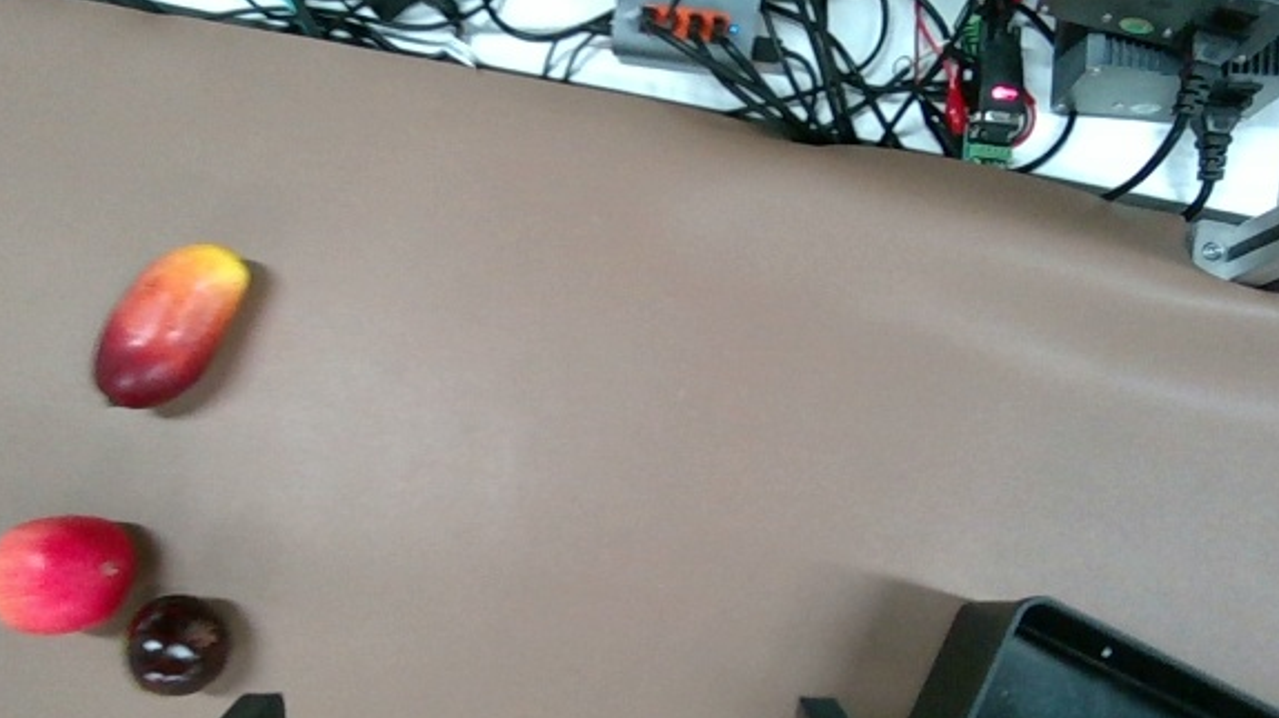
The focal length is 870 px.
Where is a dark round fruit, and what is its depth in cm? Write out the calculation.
Location: (179, 641)
Opposite edges: (127, 645), (227, 645)
Span in the image = 227 − 127 = 100 px
Actual span ≈ 5.6 cm
Distance from the camera = focal length × actual span / span in the image = 870 × 5.6 / 100 = 48.7 cm
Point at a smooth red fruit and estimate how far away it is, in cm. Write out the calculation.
Location: (61, 574)
Opposite edges: (58, 516), (58, 632)
Span in the image = 632 − 516 = 116 px
Actual span ≈ 6.9 cm
Distance from the camera = focal length × actual span / span in the image = 870 × 6.9 / 116 = 51.8 cm
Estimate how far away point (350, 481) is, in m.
0.564
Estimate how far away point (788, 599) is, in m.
0.533
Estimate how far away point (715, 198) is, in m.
0.569
